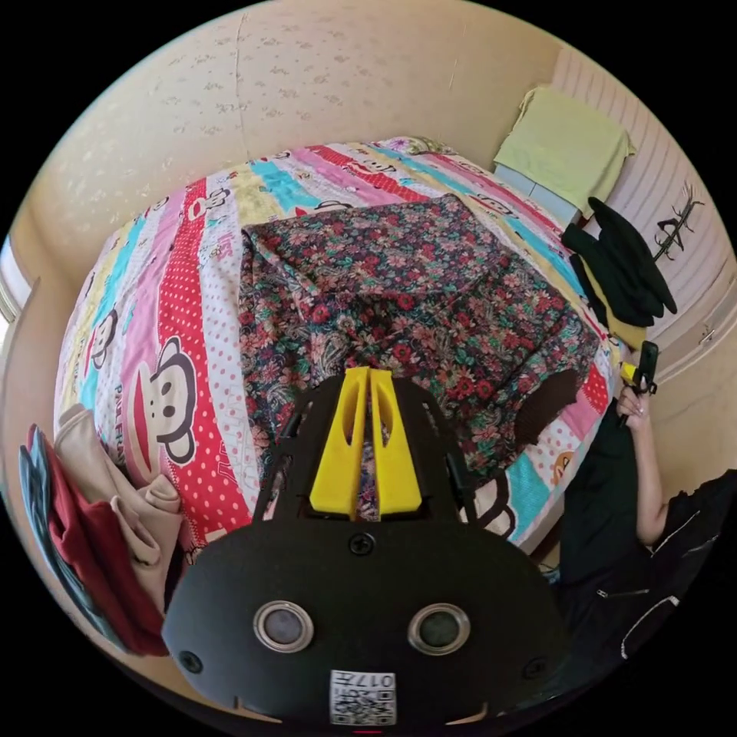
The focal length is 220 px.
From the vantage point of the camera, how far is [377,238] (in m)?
0.360

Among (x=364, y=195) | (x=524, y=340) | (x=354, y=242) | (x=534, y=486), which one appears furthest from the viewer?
(x=364, y=195)

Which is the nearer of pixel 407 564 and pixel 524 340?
pixel 407 564

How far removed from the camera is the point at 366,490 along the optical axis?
7.69 inches

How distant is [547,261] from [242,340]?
0.744 m

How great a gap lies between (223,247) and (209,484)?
420mm

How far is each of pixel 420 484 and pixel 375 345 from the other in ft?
0.623

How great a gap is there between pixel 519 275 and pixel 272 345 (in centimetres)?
42.7

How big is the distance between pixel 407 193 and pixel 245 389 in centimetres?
66.6

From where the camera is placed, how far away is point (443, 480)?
0.067 metres

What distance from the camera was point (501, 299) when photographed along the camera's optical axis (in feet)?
1.045

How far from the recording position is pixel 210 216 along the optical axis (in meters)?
0.404

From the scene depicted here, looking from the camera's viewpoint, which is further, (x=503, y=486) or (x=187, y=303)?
(x=187, y=303)

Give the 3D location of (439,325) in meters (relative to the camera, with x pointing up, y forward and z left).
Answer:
(0.066, 0.266, -0.087)

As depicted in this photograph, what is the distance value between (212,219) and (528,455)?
847 mm

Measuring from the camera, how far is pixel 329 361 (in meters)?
0.223

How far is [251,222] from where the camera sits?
14.57 inches

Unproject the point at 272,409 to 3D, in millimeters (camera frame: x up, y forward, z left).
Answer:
(-36, 224, 109)

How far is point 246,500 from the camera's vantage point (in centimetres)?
19.4

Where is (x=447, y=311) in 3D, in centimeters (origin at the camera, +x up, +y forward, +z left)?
(9.0, 27.9, -10.3)

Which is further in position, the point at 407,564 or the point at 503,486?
the point at 503,486

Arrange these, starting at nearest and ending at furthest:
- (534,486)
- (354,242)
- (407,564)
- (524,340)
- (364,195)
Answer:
(407,564) → (534,486) → (524,340) → (354,242) → (364,195)

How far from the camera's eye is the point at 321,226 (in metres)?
0.351
